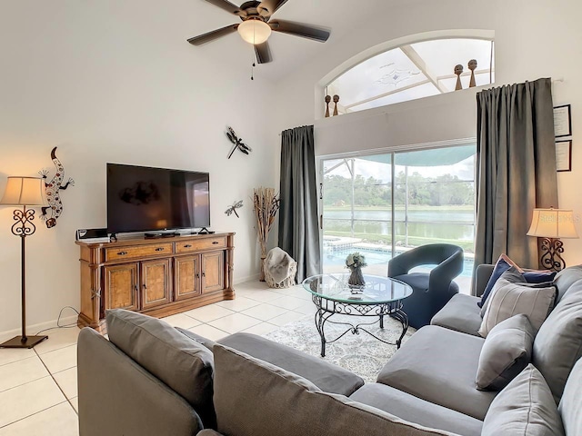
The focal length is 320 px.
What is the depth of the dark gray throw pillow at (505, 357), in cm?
138.4
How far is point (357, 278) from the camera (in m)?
2.975
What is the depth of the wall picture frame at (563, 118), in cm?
310.2
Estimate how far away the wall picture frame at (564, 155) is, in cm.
311.5
